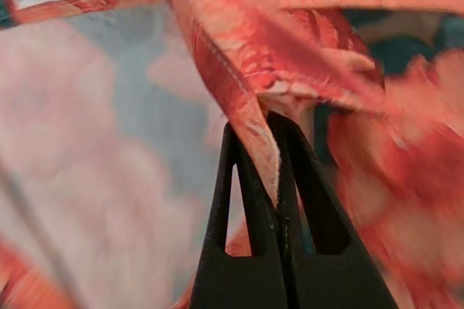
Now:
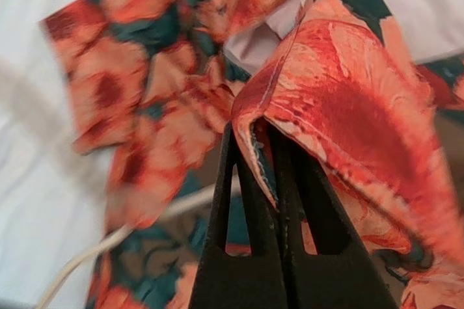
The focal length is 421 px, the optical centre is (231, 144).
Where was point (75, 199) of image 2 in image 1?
out of view
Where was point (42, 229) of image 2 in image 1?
out of view
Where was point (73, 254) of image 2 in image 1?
out of view
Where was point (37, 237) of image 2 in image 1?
out of view
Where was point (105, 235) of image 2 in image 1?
out of view
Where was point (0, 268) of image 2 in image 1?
out of view
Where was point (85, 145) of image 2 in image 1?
out of view
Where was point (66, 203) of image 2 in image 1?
out of view
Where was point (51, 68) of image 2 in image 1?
out of view
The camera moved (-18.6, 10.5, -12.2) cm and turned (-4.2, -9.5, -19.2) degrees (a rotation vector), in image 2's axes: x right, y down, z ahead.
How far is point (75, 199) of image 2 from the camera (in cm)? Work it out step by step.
Match in image 1: out of view, so can't triangulate
Depth ≈ 42.0 cm
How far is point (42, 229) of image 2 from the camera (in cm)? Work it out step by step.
Match in image 1: out of view, so can't triangulate
Depth ≈ 42.3 cm
